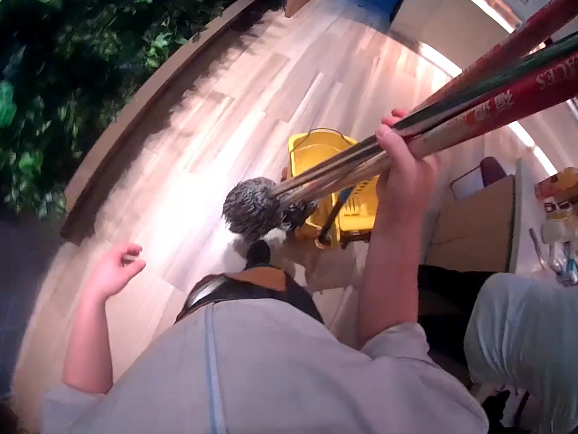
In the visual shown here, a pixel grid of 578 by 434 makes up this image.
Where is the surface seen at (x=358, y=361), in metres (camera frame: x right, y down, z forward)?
(0.070, 0.138, 0.225)

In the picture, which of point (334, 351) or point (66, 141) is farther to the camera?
point (66, 141)

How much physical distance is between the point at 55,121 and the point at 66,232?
0.822 meters

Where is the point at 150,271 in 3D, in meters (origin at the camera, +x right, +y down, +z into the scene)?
(-0.741, 0.303, 1.305)

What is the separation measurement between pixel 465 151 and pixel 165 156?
7.785 feet

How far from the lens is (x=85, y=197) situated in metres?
1.221

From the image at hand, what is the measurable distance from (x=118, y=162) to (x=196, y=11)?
39.57 inches

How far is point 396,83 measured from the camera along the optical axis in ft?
6.380

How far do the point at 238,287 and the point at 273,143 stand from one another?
128.4 centimetres

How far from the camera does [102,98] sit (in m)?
0.854

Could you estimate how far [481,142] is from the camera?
6.959ft

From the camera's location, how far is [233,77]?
1.791 m

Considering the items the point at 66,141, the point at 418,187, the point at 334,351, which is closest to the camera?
the point at 334,351

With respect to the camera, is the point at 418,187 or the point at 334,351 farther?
the point at 418,187

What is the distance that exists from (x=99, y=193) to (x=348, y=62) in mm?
2168

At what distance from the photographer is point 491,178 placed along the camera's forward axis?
56.56 inches

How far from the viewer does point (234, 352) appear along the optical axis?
0.835 feet

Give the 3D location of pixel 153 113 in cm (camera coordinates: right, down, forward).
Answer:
(-85.8, -66.4, 148.1)

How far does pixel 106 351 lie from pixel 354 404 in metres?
0.420

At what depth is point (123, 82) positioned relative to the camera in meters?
0.924

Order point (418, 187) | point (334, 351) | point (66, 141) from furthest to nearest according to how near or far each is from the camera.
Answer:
1. point (66, 141)
2. point (418, 187)
3. point (334, 351)

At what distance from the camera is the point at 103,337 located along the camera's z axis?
0.356 meters
